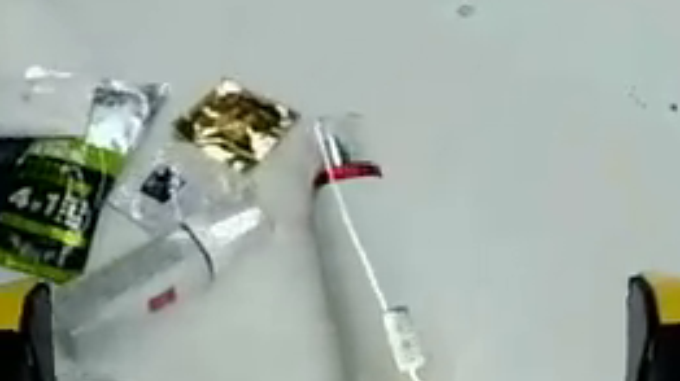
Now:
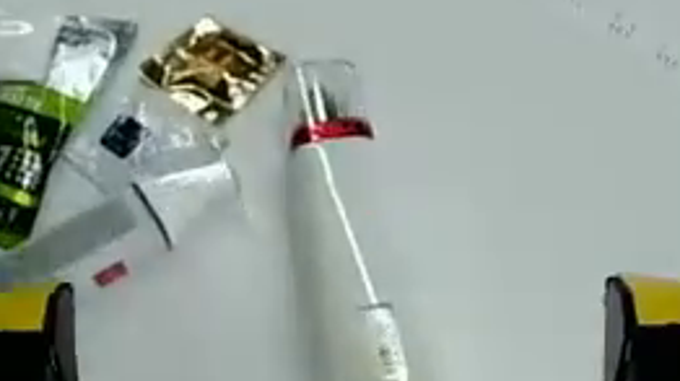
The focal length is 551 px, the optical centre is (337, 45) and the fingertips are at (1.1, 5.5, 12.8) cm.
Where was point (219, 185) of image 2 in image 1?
[253, 222]
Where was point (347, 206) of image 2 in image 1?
[361, 235]
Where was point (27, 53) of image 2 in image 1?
[66, 110]
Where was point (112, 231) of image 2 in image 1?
[162, 265]
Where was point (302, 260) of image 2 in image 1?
[329, 280]
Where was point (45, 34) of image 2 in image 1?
[82, 95]
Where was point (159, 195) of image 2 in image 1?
[203, 233]
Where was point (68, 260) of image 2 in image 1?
[121, 290]
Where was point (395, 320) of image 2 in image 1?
[409, 321]
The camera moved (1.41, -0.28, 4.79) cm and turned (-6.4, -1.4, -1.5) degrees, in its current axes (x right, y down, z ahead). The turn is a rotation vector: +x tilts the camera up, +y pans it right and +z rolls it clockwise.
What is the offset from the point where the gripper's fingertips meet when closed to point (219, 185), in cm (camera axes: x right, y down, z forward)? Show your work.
In image 1: (253, 222)
Lens distortion: small
With the camera's turn undone = (253, 222) rotated by (6.4, 1.4, 1.5) degrees = (265, 154)
Disparity in x = 265 − 219 = 46 px
Pixels from centre = 265 − 337 = -72 px
Depth = (focal length × move right − pixels from centre × move ahead) ÷ disparity = (551 × 1.41 − (-72) × 4.79) ÷ 46 = (776.91 − (-344.88)) ÷ 46 = 1121.79 ÷ 46 = 24.4 cm
Right of the camera ≈ -5.4 cm
Down from the camera ≈ 6.4 cm
Offset = (right, down, depth) − fingertips = (-5.4, 6.4, 24.4) − (1.1, 5.5, 12.8) = (-6.5, 0.9, 11.6) cm
If I closed now, would that point be between the fingertips? no
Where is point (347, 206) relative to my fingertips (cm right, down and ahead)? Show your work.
In image 1: (361, 235)
Lens distortion: too large to triangulate
Depth ≈ 21.3 cm
Right of the camera ≈ 0.4 cm
Down from the camera ≈ 6.4 cm
Offset = (right, down, depth) − fingertips = (0.4, 6.4, 21.3) − (1.1, 5.5, 12.8) = (-0.7, 0.9, 8.5) cm
If I closed now, would that point be between the fingertips? no
